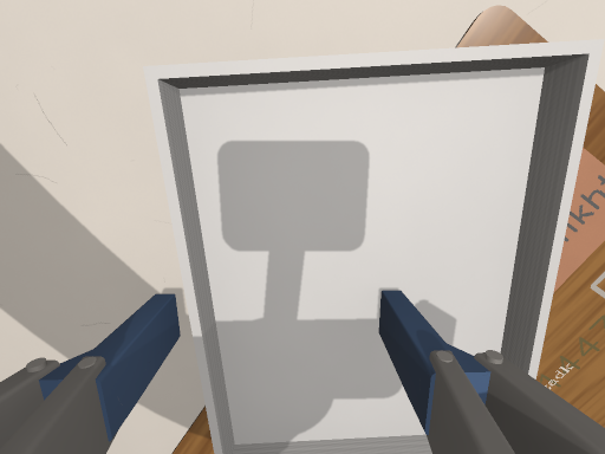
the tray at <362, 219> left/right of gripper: right
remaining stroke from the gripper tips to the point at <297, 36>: 0.6 centimetres
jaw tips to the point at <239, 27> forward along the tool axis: 0.6 centimetres
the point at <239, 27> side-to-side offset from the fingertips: 1.4 centimetres left
